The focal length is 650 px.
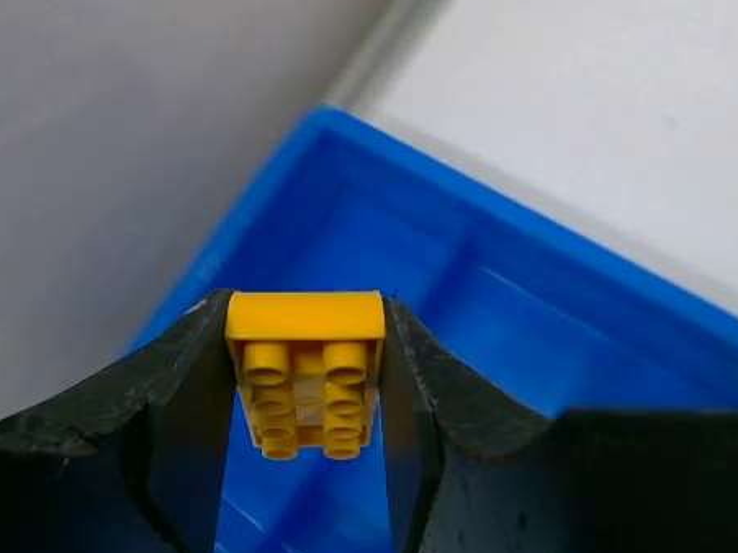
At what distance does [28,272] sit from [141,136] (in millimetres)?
87

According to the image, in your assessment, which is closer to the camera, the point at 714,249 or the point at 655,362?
the point at 655,362

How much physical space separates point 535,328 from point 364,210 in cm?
11.3

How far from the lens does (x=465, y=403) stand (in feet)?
0.284

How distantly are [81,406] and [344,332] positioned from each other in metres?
0.056

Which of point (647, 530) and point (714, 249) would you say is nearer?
point (647, 530)

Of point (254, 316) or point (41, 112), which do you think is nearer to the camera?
point (254, 316)

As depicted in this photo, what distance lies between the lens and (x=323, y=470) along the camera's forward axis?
32.8 cm

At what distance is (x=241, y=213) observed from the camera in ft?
0.961

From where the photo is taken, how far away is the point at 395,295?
1.153 feet

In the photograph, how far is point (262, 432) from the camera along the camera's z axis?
15.3 cm

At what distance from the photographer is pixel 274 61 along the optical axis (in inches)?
15.12

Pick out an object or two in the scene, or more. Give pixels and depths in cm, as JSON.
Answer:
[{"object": "yellow lego", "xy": [303, 367], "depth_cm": 13.4}, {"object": "blue tray floor", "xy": [580, 336], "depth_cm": 33.0}]

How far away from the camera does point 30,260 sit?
0.975 ft

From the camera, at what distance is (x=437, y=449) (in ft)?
0.210

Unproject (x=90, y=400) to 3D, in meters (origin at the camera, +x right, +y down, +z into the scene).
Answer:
(-0.037, 0.016, 0.084)

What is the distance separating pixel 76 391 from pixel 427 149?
31.9 centimetres

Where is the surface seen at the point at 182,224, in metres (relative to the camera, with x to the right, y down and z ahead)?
(-0.113, -0.031, 0.384)
